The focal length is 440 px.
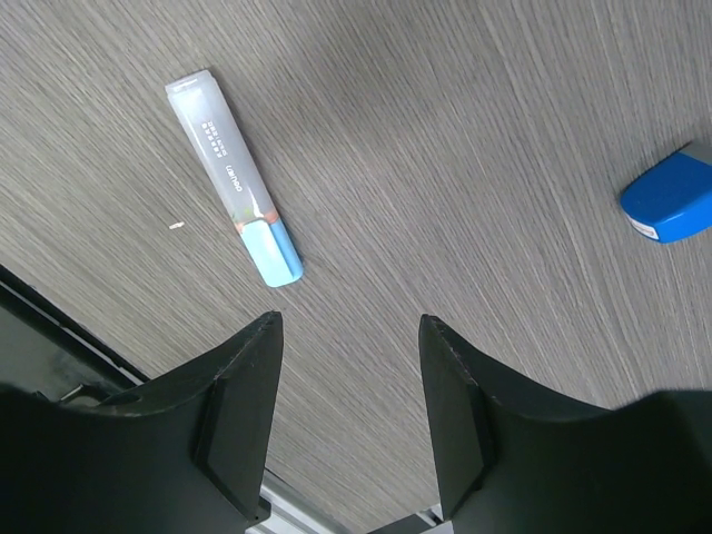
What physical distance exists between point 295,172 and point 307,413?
0.190 metres

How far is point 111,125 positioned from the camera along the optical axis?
21.0 cm

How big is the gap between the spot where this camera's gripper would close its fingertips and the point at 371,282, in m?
0.124

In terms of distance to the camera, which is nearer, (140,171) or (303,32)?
(303,32)

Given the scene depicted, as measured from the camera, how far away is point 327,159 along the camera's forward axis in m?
0.229

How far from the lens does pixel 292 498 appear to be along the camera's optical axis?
391mm

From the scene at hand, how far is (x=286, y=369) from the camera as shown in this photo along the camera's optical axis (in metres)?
0.305

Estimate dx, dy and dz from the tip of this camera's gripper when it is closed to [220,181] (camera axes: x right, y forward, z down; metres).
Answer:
(-0.065, 0.066, -0.060)

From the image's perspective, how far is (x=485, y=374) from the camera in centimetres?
8.9

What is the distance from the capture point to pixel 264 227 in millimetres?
228

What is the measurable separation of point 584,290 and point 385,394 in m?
0.159

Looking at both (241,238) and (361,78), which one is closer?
(361,78)

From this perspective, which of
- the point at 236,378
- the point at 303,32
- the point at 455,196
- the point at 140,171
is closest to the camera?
the point at 236,378

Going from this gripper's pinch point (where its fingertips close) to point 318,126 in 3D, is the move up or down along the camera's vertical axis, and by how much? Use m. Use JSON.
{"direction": "up", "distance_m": 0.089}

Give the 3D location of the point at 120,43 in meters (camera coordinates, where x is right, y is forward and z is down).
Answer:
(-0.106, 0.192, -0.099)

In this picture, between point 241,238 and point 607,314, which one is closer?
point 241,238

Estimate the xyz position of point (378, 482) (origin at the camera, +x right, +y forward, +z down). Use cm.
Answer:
(1.9, 38.9, 19.3)

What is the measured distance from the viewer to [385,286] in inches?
10.84

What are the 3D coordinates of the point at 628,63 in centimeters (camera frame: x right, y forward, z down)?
(13.6, 21.7, -10.2)

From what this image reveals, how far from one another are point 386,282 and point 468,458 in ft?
0.635

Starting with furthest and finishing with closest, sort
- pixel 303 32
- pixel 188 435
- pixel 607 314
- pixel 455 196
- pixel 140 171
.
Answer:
pixel 607 314, pixel 455 196, pixel 140 171, pixel 303 32, pixel 188 435

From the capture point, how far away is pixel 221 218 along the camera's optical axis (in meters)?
0.241

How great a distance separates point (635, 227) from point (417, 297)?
13.2 cm

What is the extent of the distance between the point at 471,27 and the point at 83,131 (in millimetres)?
192

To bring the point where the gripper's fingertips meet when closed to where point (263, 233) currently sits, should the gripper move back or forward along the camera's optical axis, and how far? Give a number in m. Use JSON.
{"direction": "forward", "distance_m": 0.080}

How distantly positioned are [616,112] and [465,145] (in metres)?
0.083

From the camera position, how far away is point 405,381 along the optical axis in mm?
322
